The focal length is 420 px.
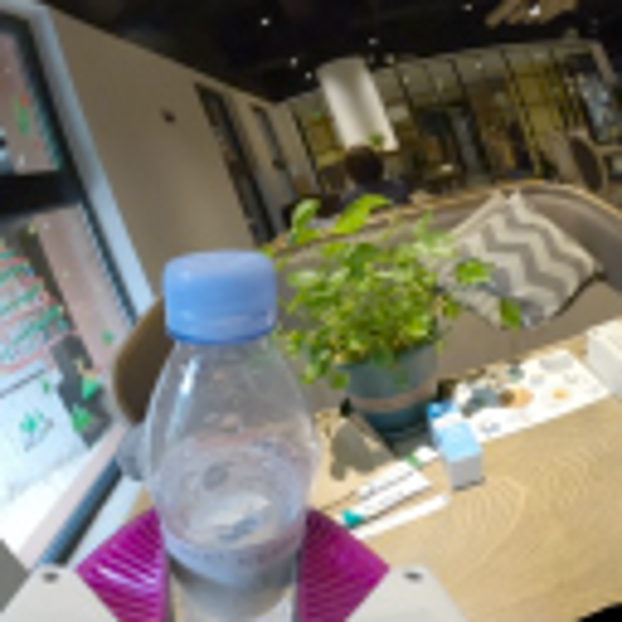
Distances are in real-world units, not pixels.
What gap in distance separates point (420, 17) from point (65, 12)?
4.899 m

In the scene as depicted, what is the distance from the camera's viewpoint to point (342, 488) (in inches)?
17.79

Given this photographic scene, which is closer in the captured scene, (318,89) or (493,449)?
(493,449)

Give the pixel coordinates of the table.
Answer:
(590, 522)

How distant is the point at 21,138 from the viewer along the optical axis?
1249mm

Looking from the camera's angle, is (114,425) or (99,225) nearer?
(114,425)

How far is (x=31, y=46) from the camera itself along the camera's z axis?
1.327m

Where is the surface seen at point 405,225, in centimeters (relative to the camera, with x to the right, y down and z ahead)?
(35.2, -31.0, 150.7)

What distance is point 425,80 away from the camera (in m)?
5.406

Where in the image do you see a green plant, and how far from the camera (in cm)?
(386,293), 47.2 cm

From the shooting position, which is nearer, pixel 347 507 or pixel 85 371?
pixel 347 507

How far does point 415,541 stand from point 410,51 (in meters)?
6.140

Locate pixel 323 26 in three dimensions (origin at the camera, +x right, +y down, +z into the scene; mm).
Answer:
(315, -3462, 4314)

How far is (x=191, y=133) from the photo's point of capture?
9.469ft

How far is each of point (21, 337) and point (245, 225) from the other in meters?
2.630

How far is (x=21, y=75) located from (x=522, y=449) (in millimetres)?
2042

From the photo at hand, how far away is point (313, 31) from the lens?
4.412 metres

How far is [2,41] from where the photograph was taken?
1.152m

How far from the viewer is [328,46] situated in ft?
14.758

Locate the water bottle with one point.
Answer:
(230, 459)
